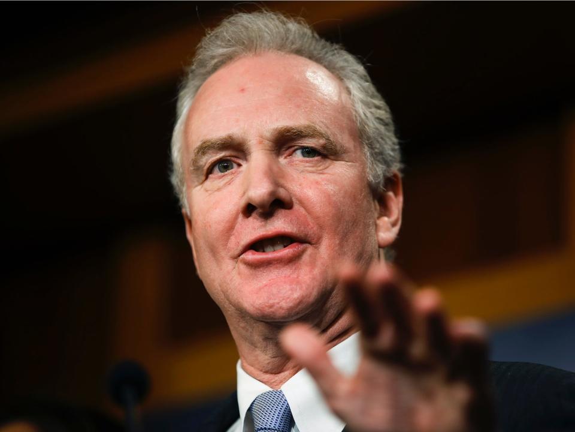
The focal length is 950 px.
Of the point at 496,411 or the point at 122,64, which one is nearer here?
the point at 496,411

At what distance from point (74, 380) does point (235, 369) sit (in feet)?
3.35

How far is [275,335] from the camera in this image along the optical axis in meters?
2.09

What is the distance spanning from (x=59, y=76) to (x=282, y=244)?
2744 mm

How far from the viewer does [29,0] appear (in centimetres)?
415

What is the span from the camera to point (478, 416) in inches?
48.1

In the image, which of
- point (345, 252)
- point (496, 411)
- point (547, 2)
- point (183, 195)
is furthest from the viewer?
point (547, 2)

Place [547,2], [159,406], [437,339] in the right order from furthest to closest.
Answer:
[159,406]
[547,2]
[437,339]

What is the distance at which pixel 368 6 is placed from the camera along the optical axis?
3.88 m

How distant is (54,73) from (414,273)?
1924mm

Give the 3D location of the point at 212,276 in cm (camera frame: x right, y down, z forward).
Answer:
(-17, 14, 217)

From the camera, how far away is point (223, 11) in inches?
151

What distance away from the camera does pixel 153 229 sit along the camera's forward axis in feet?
16.3

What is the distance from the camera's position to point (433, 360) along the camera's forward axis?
47.7 inches

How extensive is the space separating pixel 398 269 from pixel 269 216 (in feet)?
6.62

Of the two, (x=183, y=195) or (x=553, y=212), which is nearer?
(x=183, y=195)

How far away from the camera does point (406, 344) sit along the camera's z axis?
1.21m

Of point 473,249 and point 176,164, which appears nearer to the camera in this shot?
point 176,164

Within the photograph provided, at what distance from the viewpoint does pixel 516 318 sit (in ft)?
12.4

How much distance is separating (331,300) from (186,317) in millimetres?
2679

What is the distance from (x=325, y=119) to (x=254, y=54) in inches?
13.0

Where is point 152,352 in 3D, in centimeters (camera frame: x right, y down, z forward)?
(-66, 66, 461)

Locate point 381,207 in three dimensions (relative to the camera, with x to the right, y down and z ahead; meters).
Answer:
(0.23, -0.02, 2.38)
